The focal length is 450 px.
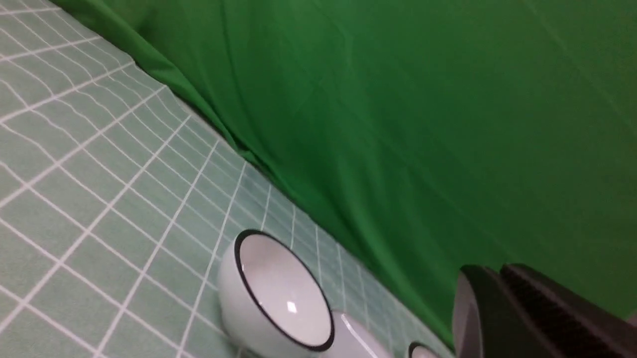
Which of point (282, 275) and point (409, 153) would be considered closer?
point (282, 275)

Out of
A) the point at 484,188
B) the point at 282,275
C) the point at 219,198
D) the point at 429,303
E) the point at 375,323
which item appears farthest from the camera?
the point at 429,303

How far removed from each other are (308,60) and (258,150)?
0.482 feet

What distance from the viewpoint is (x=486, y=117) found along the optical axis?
0.655m

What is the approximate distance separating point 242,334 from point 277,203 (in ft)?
0.997

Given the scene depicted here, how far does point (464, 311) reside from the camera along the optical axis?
111 mm

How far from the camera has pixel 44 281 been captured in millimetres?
260

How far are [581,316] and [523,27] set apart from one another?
60.9 centimetres

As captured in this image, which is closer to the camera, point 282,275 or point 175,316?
point 175,316

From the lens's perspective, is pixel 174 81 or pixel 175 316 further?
pixel 174 81

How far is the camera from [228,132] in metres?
0.631

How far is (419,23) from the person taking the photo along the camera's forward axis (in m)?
0.598

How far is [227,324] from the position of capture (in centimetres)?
33.3

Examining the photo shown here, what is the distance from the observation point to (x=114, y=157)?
399mm

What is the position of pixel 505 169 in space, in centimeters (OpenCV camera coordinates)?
(28.4, -2.3, 68.9)

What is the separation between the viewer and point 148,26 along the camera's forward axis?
585 millimetres

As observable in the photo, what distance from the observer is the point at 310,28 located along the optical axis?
1.941 ft

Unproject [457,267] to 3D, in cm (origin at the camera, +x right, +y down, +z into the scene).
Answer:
(23.1, 13.9, 75.7)

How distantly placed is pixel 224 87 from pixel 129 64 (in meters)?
0.121

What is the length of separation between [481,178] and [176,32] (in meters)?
0.487

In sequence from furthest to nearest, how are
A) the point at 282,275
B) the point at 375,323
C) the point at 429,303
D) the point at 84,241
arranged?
the point at 429,303
the point at 375,323
the point at 282,275
the point at 84,241

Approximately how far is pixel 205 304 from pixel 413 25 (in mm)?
446

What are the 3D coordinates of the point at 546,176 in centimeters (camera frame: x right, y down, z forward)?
(34.9, -1.2, 69.5)
